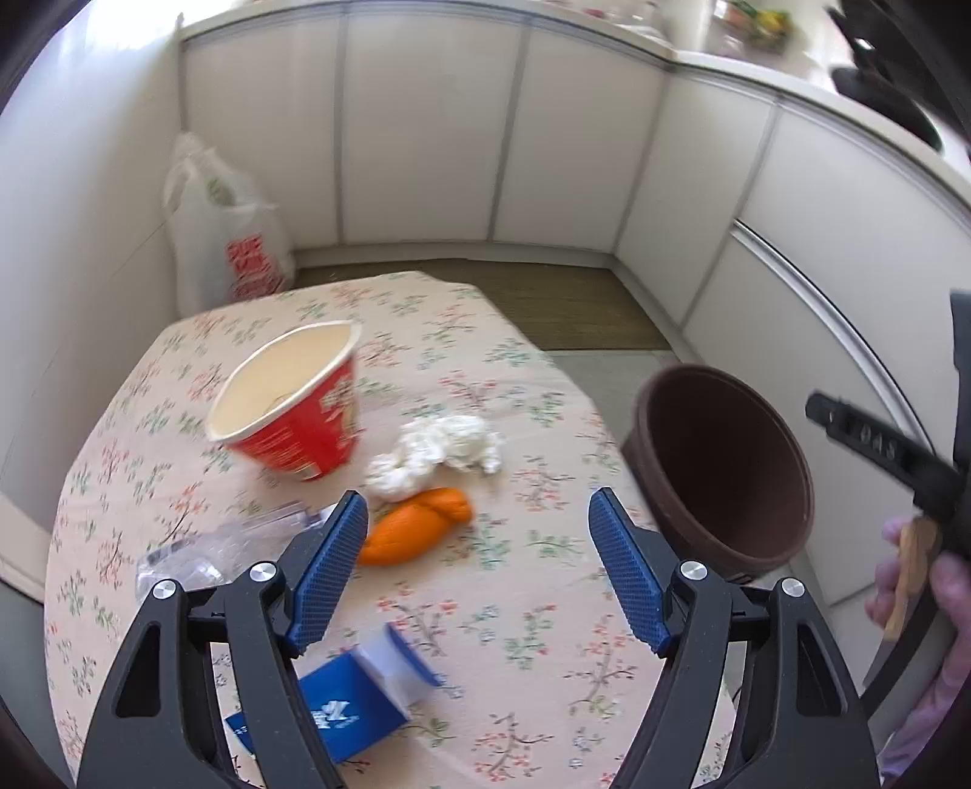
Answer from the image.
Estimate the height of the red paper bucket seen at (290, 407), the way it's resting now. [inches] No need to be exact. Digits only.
4
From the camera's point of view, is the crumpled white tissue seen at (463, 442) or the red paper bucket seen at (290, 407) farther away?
crumpled white tissue
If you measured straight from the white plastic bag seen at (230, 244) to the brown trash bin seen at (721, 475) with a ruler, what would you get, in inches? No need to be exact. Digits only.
40
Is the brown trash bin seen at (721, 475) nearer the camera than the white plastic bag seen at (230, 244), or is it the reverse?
brown trash bin
